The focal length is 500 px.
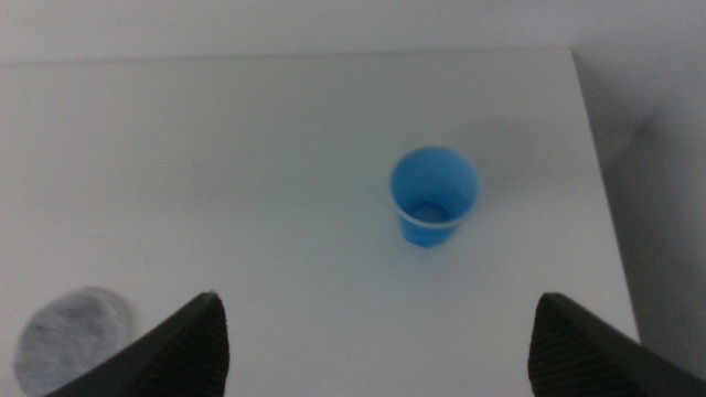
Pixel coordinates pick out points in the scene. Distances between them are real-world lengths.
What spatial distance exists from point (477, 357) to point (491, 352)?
1.2cm

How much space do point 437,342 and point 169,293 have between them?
229 millimetres

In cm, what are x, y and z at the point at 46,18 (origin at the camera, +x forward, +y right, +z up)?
(50.0, -29.9, 18.3)

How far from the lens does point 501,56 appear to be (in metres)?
0.54

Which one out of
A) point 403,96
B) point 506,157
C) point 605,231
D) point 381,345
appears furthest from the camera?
point 403,96

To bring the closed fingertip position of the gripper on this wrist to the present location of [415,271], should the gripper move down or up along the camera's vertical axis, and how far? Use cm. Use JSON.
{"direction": "down", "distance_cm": 2.9}

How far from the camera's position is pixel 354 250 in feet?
1.44

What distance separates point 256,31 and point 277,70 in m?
0.04

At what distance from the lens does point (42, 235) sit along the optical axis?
1.520 ft

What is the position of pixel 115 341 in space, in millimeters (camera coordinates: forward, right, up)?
(408, -188, -114)

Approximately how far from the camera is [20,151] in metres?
0.51

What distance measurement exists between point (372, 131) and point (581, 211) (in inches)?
8.14

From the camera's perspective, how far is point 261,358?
1.311ft

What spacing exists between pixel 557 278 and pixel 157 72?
457mm

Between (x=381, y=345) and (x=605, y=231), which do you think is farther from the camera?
(x=605, y=231)

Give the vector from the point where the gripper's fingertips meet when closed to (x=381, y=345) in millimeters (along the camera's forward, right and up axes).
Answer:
(282, 21, -84)

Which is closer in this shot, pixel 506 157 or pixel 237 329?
pixel 237 329

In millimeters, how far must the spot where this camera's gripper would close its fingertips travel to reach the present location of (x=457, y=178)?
300

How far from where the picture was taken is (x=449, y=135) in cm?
49.2

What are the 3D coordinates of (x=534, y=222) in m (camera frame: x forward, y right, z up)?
(0.445, 0.168, -0.019)

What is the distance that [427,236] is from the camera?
405 mm

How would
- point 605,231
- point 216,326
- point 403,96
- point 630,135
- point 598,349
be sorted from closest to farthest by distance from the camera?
point 598,349, point 216,326, point 605,231, point 403,96, point 630,135

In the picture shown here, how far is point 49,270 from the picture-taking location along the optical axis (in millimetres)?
445

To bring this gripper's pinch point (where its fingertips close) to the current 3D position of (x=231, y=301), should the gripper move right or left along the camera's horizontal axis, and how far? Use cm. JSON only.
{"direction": "left", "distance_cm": 10.4}

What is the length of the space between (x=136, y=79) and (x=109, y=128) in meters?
0.07

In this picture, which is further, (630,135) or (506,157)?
(630,135)

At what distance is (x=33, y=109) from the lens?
0.54m
